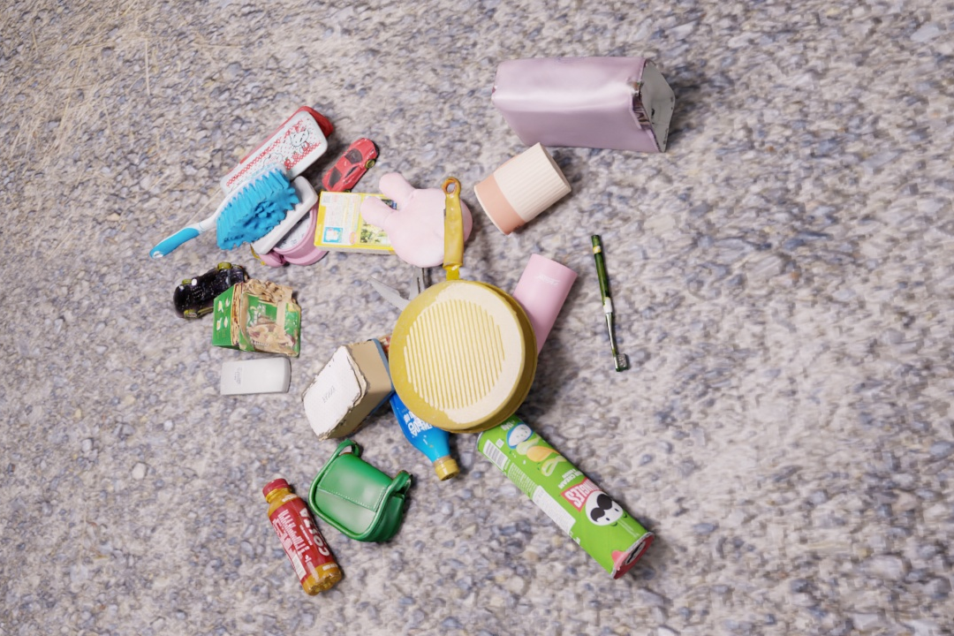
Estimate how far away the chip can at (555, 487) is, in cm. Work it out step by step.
Edges: (495, 427), (638, 560)
True size across the line of sight ≈ 24.1 cm
Apparent size = √((638 - 495)² + (560 - 427)²) = 195 px
Focal length ≈ 810 px
Depth = focal length × true size / apparent size = 810 × 24.1 / 195 = 100.1 cm
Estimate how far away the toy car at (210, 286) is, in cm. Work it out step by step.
Edges: (174, 307), (248, 273)
True size across the line of sight ≈ 13.8 cm
Apparent size = √((248 - 174)² + (307 - 273)²) = 81 px
Depth = focal length × true size / apparent size = 810 × 13.8 / 81 = 138.0 cm
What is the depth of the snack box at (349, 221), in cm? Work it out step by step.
Edges: (314, 243), (390, 243)
True size across the line of sight ≈ 11.5 cm
Apparent size = 390 - 314 = 76 px
Depth = focal length × true size / apparent size = 810 × 11.5 / 76 = 122.6 cm
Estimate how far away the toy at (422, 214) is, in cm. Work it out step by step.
Edges: (382, 175), (467, 240)
True size across the line of sight ≈ 15.4 cm
Apparent size = √((467 - 382)² + (240 - 175)²) = 107 px
Depth = focal length × true size / apparent size = 810 × 15.4 / 107 = 116.6 cm
